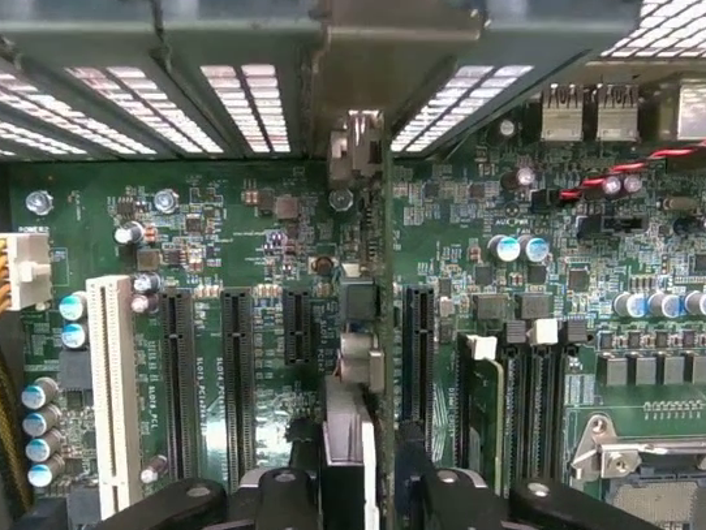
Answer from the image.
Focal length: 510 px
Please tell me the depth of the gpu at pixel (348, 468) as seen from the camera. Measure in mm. 117
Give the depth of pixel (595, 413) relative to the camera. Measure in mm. 186
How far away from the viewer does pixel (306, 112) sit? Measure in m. 0.110
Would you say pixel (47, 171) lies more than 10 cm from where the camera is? Yes
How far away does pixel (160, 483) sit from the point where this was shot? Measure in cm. 17.2
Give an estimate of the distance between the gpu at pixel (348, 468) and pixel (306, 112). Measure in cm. 8.0
